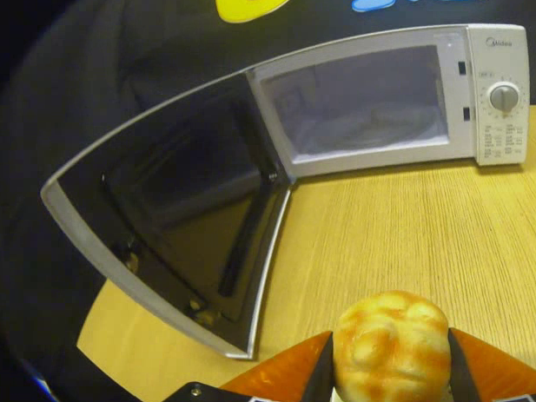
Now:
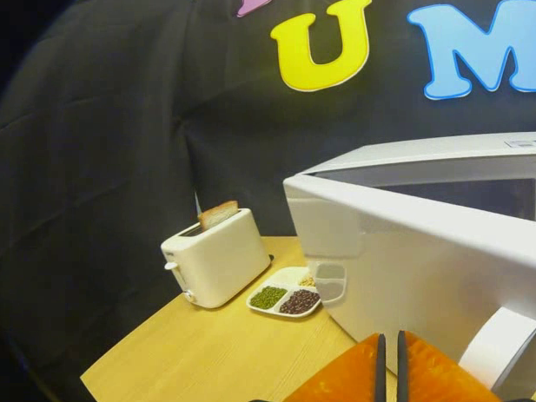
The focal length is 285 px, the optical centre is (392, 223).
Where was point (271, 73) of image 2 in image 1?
[208, 14]
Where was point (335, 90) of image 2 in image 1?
[269, 17]
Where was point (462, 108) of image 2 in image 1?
[387, 18]
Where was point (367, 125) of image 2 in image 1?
[300, 41]
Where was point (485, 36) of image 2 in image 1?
out of view
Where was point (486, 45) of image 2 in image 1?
out of view
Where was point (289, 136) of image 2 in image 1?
[230, 63]
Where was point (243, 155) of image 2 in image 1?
[189, 89]
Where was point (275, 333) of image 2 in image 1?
hidden
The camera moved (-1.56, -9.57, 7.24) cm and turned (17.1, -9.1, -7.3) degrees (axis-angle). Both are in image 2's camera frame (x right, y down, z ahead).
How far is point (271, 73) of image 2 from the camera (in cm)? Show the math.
Match in image 1: (208, 14)
Lens distortion: too large to triangulate
Estimated depth ≈ 62.8 cm
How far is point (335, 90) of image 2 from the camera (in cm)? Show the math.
Match in image 1: (269, 17)
Lens distortion: too large to triangulate
Estimated depth ≈ 62.4 cm
